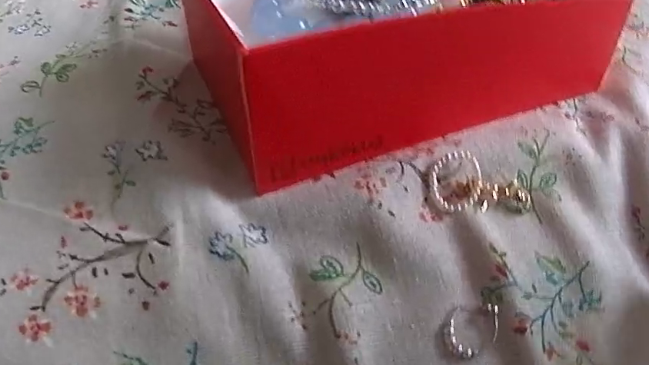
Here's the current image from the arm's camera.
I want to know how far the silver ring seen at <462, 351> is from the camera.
12.5 cm.
